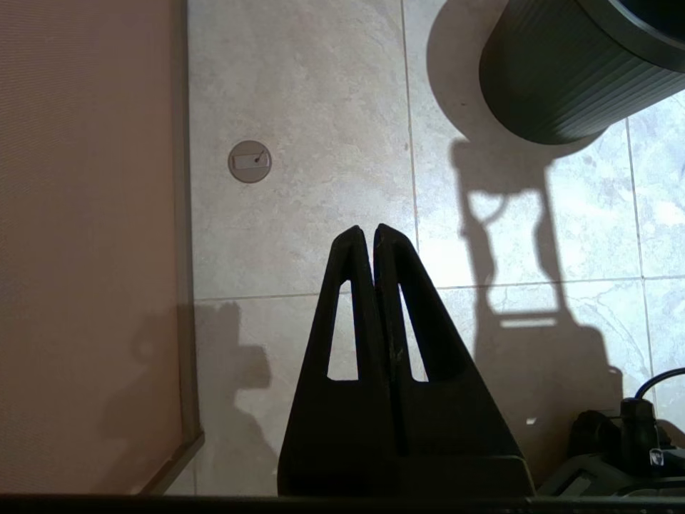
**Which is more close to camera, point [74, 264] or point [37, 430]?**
point [37, 430]

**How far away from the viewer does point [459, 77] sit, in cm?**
66.1 cm

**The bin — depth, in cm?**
50.1 cm

